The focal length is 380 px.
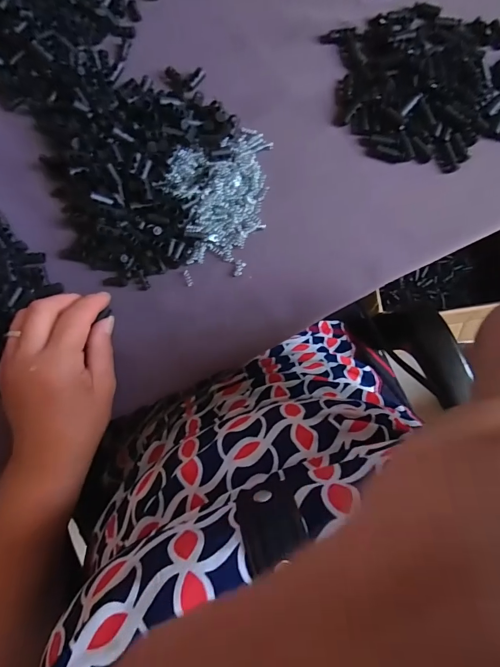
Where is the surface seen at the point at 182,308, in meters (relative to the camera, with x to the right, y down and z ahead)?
(-0.057, -0.021, 0.316)

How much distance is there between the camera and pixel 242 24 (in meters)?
0.339

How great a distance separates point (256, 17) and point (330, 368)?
326 millimetres

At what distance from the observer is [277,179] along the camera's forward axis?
323 mm

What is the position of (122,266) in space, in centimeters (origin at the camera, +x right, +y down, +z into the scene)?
(-10.5, -5.5, 31.0)

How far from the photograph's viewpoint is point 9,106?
1.093 ft

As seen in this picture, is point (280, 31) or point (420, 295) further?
point (420, 295)

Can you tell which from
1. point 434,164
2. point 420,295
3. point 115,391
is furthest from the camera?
point 420,295

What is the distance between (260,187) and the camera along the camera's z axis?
321 millimetres

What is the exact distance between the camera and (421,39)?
0.325m

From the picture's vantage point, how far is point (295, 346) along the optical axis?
0.380 m

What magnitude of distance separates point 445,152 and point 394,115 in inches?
2.10

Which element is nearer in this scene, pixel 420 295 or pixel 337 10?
pixel 337 10

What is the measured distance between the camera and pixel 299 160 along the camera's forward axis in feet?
1.067

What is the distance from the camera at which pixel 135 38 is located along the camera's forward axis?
0.337m

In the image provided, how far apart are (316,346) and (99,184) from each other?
24.7cm

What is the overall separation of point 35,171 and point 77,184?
0.063 meters

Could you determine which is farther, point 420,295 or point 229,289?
point 420,295

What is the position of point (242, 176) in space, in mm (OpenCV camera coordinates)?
(-7, -133, 319)

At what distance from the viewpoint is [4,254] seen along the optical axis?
0.313 meters

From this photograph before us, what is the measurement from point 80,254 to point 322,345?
0.798ft

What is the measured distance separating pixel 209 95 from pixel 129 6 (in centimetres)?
11.6

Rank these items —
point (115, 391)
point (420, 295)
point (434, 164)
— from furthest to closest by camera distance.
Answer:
1. point (420, 295)
2. point (434, 164)
3. point (115, 391)
